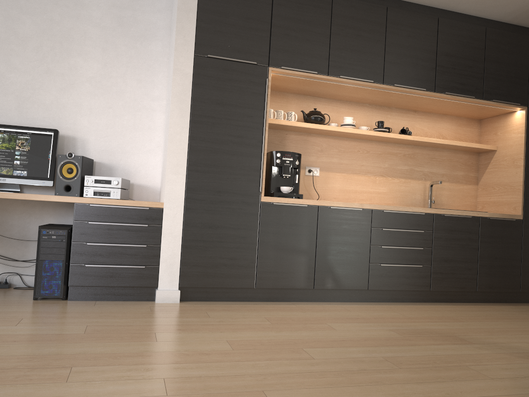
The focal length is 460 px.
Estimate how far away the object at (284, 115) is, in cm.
419.4
